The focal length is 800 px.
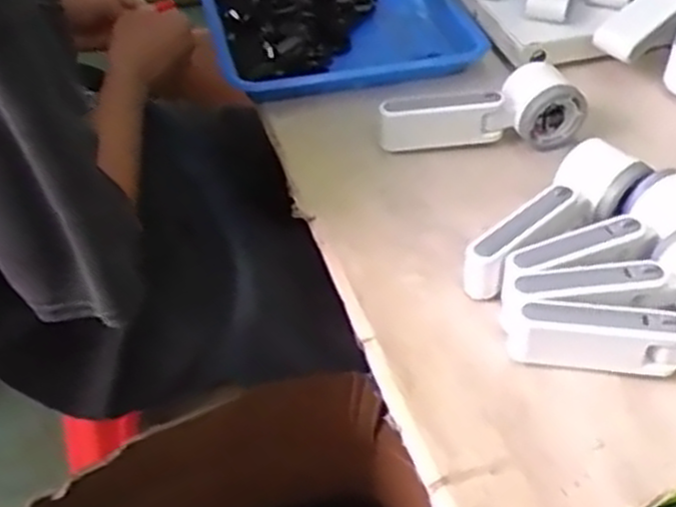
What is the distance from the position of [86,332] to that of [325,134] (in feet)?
0.87

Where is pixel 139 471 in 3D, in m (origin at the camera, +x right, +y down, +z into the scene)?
(-0.207, 0.227, 0.838)

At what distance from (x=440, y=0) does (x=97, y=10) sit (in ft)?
1.24

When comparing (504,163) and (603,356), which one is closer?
(603,356)

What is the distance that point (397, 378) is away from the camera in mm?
514

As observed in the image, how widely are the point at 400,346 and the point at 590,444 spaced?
133 millimetres

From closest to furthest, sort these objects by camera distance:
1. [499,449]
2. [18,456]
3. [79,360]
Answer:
[499,449]
[79,360]
[18,456]

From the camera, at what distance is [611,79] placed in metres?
0.76

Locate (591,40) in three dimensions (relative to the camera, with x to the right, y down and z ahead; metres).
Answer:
(0.236, -0.198, 0.745)

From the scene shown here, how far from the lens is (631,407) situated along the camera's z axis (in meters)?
0.49

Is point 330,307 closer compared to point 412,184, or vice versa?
point 412,184

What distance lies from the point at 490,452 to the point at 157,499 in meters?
0.54

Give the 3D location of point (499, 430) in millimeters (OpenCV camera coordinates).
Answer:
(96, 105, 475)

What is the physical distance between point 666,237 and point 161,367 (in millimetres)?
511

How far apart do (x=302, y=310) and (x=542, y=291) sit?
0.41 meters

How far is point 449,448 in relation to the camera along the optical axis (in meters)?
0.47

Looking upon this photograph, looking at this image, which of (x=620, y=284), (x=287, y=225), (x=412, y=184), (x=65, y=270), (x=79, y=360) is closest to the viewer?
(x=620, y=284)

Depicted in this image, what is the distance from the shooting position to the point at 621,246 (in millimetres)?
539

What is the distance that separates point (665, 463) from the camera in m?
0.46

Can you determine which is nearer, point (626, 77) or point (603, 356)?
point (603, 356)

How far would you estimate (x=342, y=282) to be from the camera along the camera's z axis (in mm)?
570

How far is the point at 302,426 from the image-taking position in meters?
0.87

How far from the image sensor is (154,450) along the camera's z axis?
823mm
